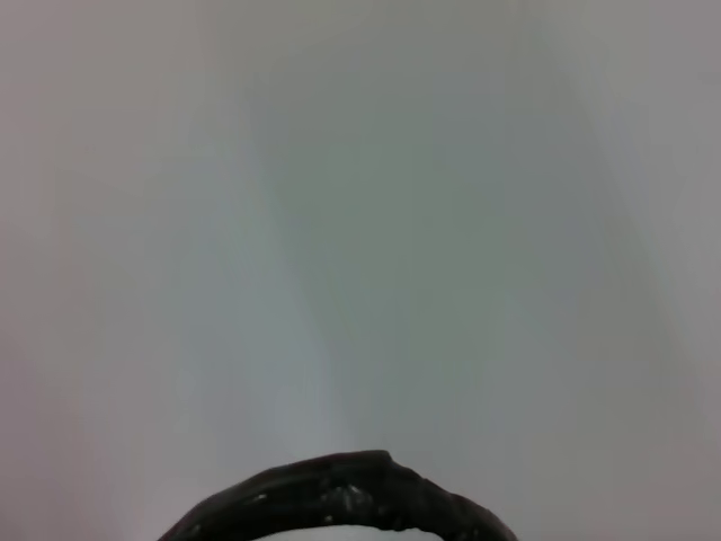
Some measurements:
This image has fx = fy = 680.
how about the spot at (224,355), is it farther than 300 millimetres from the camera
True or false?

True

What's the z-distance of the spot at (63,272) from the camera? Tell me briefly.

About 728 millimetres.

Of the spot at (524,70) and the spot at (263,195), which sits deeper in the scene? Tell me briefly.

the spot at (263,195)

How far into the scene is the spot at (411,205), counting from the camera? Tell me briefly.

474 millimetres or so.

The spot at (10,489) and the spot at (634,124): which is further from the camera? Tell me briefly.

The spot at (10,489) is farther.

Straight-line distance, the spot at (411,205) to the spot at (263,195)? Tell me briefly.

approx 135 millimetres

